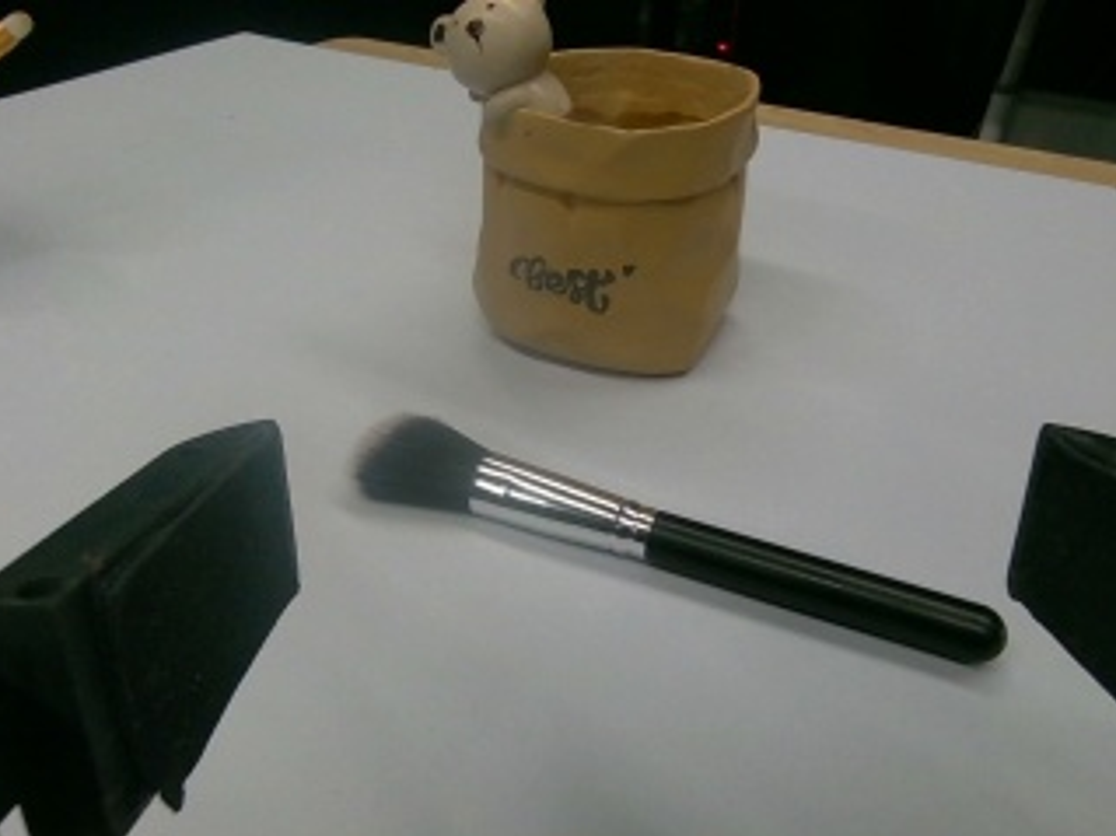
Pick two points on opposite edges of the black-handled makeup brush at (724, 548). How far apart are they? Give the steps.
Actual span ≈ 14.5 cm
Opposite edges: (368, 449), (1001, 626)
Span in pixels = sqrt((1001 - 368)^2 + (626 - 449)^2) = 657 px
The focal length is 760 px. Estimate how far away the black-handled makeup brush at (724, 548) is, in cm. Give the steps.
Distance = focal length * actual span / span in pixels = 760 * 14.5 / 657 = 16.8 cm
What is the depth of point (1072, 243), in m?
0.296
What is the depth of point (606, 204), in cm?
19.6
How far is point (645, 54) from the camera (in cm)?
23.2
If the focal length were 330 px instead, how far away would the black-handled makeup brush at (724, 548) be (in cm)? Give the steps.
Distance = focal length * actual span / span in pixels = 330 * 14.5 / 657 = 7.3 cm
